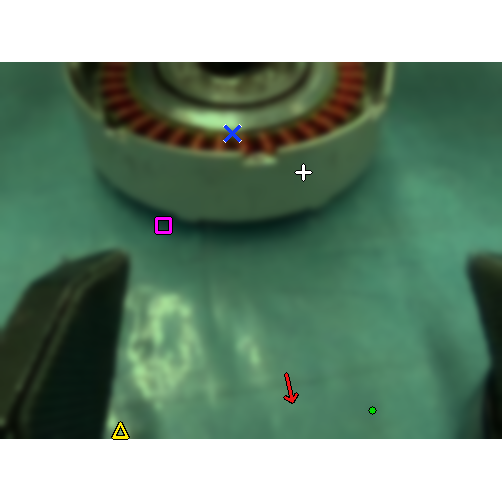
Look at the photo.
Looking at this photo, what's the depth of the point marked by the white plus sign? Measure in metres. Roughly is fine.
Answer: I'd say 0.13 m.
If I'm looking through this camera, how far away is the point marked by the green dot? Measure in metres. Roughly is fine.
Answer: Looks like 0.12 m.
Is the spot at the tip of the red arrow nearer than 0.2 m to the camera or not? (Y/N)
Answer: Y.
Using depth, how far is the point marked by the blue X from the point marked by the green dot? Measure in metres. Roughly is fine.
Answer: I'd say 0.07 m.
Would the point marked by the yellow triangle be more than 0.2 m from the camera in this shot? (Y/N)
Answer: N.
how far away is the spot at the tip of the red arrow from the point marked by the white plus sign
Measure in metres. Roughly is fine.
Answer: Close to 0.05 m.
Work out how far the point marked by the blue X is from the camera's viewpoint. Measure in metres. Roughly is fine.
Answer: I'd estimate 0.13 m.
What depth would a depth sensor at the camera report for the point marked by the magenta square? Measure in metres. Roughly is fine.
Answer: I'd estimate 0.15 m.
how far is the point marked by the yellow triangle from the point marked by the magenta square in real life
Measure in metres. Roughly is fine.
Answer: Around 0.06 m.
